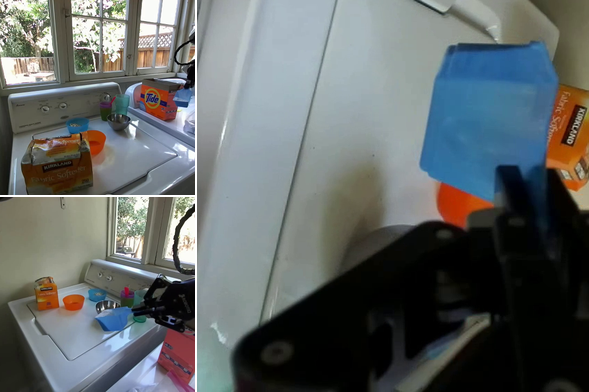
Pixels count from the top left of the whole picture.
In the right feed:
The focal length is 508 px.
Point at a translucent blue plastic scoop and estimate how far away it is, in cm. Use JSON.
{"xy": [493, 110], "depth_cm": 17.7}
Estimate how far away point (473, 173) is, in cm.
18.3
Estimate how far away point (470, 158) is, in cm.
18.2
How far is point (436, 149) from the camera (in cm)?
18.9
